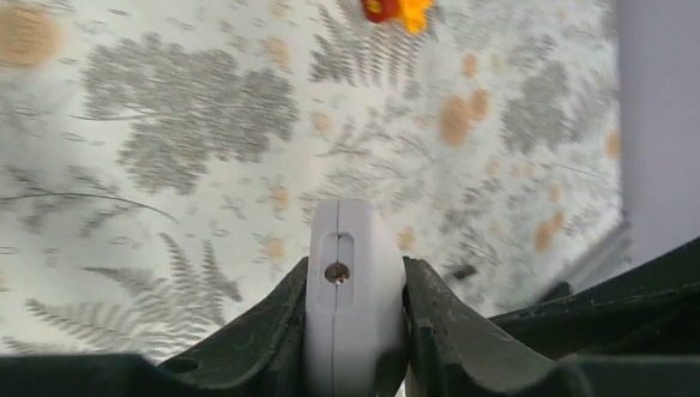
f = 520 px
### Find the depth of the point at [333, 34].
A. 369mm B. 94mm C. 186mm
A. 369mm

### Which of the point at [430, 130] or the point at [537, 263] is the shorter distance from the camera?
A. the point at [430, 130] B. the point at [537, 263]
A. the point at [430, 130]

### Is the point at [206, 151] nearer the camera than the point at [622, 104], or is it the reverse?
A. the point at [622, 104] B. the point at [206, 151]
B. the point at [206, 151]

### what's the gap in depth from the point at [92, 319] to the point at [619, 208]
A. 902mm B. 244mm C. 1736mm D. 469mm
D. 469mm

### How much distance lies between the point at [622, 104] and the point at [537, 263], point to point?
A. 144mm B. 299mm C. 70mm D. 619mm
B. 299mm

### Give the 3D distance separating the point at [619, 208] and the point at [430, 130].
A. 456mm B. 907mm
A. 456mm

